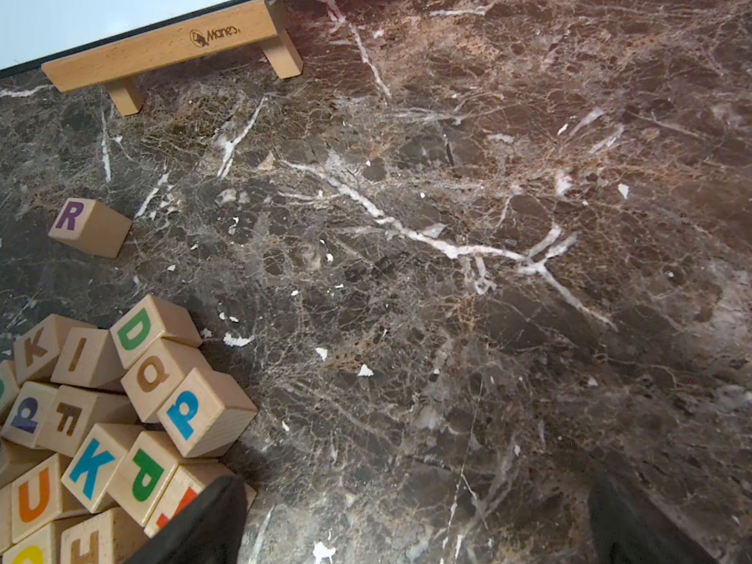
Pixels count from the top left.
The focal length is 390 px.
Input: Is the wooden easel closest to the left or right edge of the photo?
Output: left
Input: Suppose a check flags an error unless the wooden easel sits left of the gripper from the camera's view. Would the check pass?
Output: yes
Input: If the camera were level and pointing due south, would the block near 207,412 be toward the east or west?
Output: east
